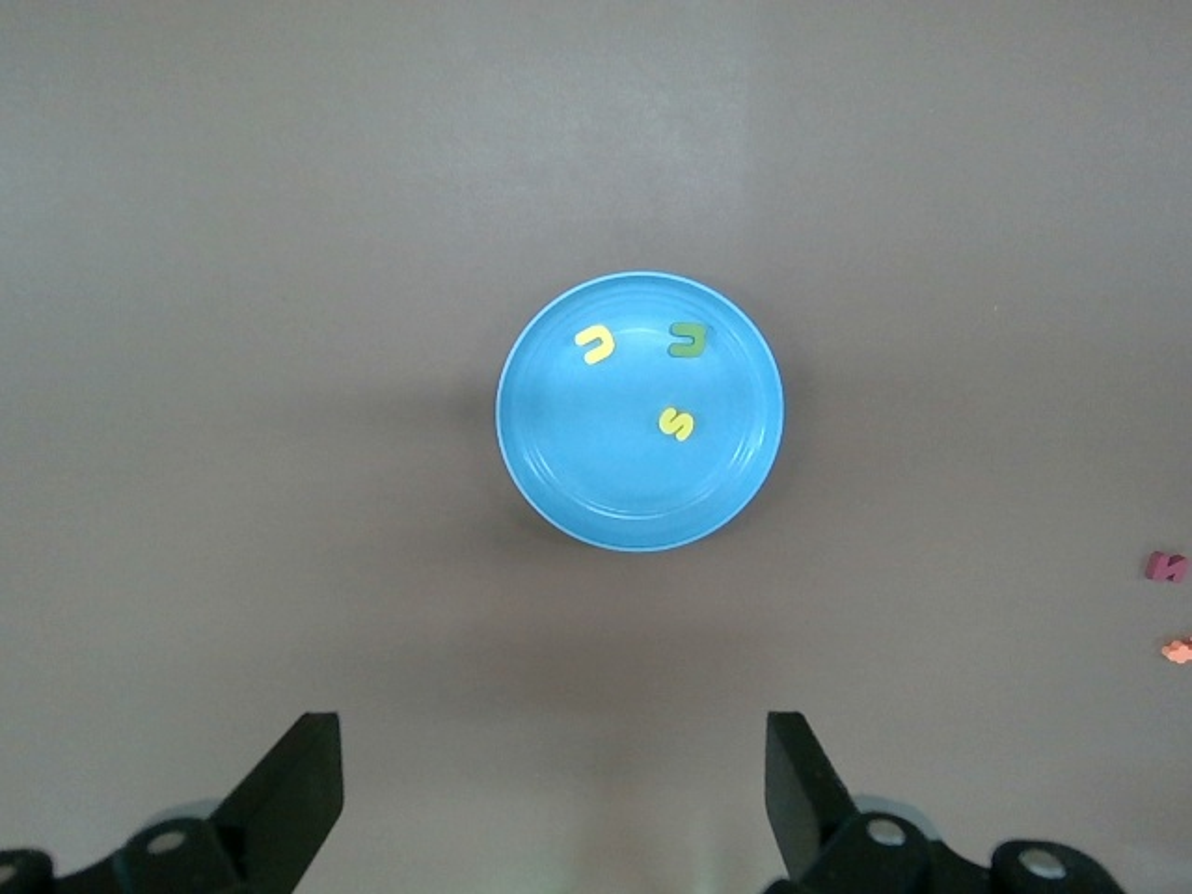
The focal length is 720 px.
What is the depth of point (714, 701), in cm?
58.6
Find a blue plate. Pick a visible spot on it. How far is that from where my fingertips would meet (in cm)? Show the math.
Where the fingertips would meet: at (556, 728), depth ~ 16.4 cm
Blue plate: at (639, 395), depth ~ 51.2 cm
Forward = object depth - fingertip depth = 51.2 - 16.4 = 34.8 cm
Right of the fingertips ~ 3.7 cm
Down from the fingertips ~ -10.4 cm
Total distance = sqrt(forward**2 + right**2 + down**2) = sqrt(34.8**2 + 3.7**2 + (-10.4)**2) = 36.5 cm
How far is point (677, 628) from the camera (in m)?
0.568
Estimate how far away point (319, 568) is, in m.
0.551
